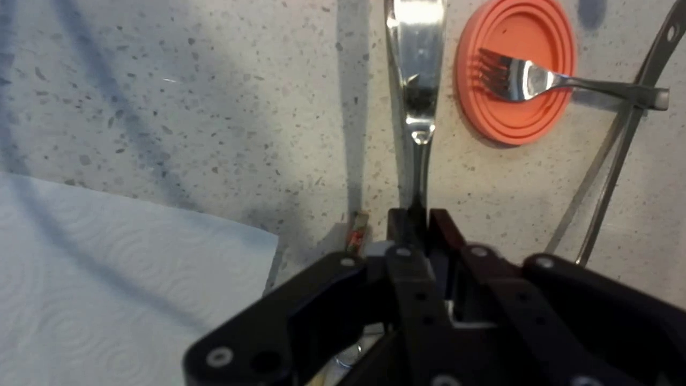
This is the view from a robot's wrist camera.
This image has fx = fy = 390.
Question: Camera-to-fork range, in centimeters? No need to be exact.
Answer: 24 cm

Question: Pixel (580, 131) and pixel (604, 176): distance, in centimeters? No need to be exact.
Answer: 5 cm

